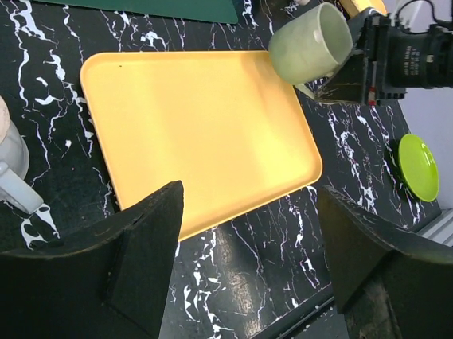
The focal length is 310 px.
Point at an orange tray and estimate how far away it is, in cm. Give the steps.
Location: (211, 120)
Endpoints: (177, 52), (232, 218)
Size in the image = √((232 − 177)² + (218 − 52)²) = 175 px
Actual size ≈ 22.4 cm
Depth = focal length × actual size / size in the image = 310 × 22.4 / 175 = 39.7 cm
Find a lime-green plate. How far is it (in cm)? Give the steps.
Location: (418, 165)
Endpoints: (407, 134), (430, 202)
Size in the image = √((430 − 407)² + (202 − 134)²) = 72 px
Actual size ≈ 15.3 cm
Depth = focal length × actual size / size in the image = 310 × 15.3 / 72 = 65.9 cm
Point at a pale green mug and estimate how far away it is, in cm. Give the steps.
Location: (312, 46)
Endpoints: (283, 78), (339, 12)
Size in the image = √((339 − 283)² + (78 − 12)²) = 87 px
Actual size ≈ 11.6 cm
Depth = focal length × actual size / size in the image = 310 × 11.6 / 87 = 41.3 cm
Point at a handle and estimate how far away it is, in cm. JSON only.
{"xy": [20, 192], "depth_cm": 22.6}
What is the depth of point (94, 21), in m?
0.356
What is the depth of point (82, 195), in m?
0.297
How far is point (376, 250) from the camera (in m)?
0.079
